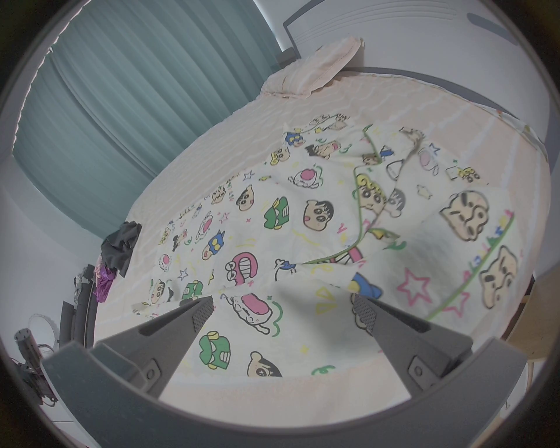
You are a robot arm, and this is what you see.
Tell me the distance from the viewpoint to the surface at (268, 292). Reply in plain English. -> It's 15.1 cm away.
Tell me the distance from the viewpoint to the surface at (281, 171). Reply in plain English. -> It's 25.5 cm away.
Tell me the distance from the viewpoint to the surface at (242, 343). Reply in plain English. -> It's 13.0 cm away.
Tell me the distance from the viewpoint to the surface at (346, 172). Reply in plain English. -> It's 18.1 cm away.
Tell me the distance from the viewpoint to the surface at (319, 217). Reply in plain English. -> It's 17.1 cm away.
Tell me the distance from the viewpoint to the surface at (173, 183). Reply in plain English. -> It's 61.0 cm away.
